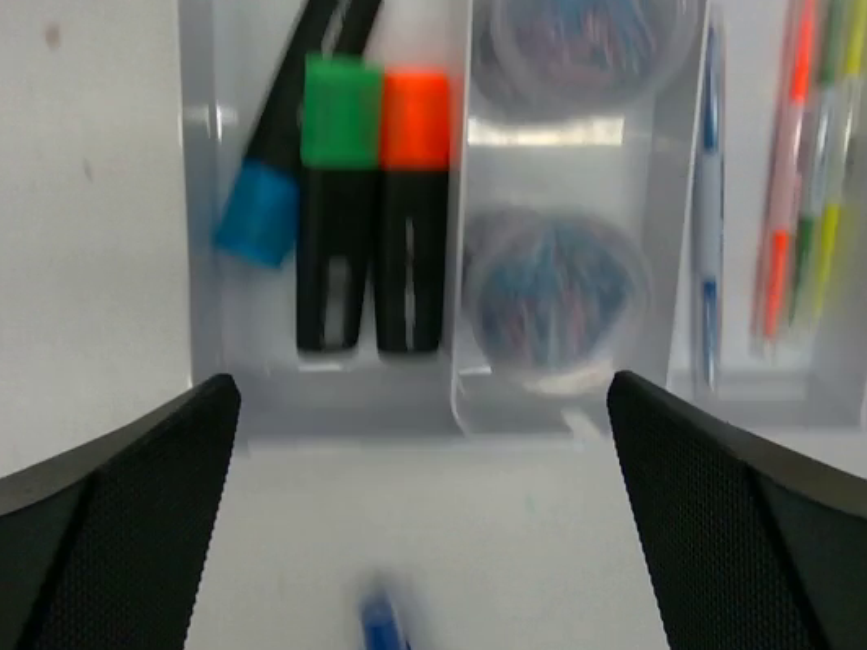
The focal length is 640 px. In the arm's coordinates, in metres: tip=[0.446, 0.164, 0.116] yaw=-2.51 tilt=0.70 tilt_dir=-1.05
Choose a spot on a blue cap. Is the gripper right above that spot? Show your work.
Blue cap: at (259, 223)
Where the gripper would land: (405, 297)
Gap right in the picture ≈ -0.049 m
Gap up in the picture ≈ 0.027 m
Picture right, in the arm's axes = (cos(yaw), sin(yaw)) = (cos(-2.51), sin(-2.51)) = (-0.807, -0.590)
Picture up, in the arm's axes = (-sin(yaw), cos(yaw)) = (0.590, -0.807)
Move = gap right × picture right + gap up × picture up = -0.049 × (-0.807, -0.590) + 0.027 × (0.590, -0.807) = (0.055, 0.007) m
New position = tip + move = (0.446, 0.164) + (0.055, 0.007) = (0.501, 0.171) m
Length of the move = √(0.055² + 0.007²) = 0.055 m
Lined up (within 0.02 m)? 0.055 ≥ 0.02, so no
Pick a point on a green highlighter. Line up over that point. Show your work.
Green highlighter: at (343, 87)
Where the gripper would land: (405, 297)
Gap right in the picture ≈ -0.020 m
Gap up in the picture ≈ 0.071 m
Picture right, in the arm's axes = (cos(yaw), sin(yaw)) = (cos(-2.51), sin(-2.51)) = (-0.807, -0.590)
Picture up, in the arm's axes = (-sin(yaw), cos(yaw)) = (0.590, -0.807)
Move = gap right × picture right + gap up × picture up = -0.020 × (-0.807, -0.590) + 0.071 × (0.590, -0.807) = (0.058, -0.045) m
New position = tip + move = (0.446, 0.164) + (0.058, -0.045) = (0.504, 0.119) m
Length of the move = √(0.058² + (-0.045)²) = 0.073 m
Already lined up (within 0.02 m)? 0.073 ≥ 0.02, so no
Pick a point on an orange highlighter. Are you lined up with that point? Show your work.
Orange highlighter: at (781, 223)
Where the gripper would land: (405, 297)
Gap right in the picture ≈ 0.151 m
Gap up in the picture ≈ 0.025 m
Picture right, in the arm's axes = (cos(yaw), sin(yaw)) = (cos(-2.51), sin(-2.51)) = (-0.807, -0.590)
Picture up, in the arm's axes = (-sin(yaw), cos(yaw)) = (0.590, -0.807)
Move = gap right × picture right + gap up × picture up = 0.151 × (-0.807, -0.590) + 0.025 × (0.590, -0.807) = (-0.107, -0.109) m
New position = tip + move = (0.446, 0.164) + (-0.107, -0.109) = (0.339, 0.055) m
Length of the move = √((-0.107)² + (-0.109)²) = 0.153 m
Lined up (within 0.02 m)? 0.153 ≥ 0.02, so no
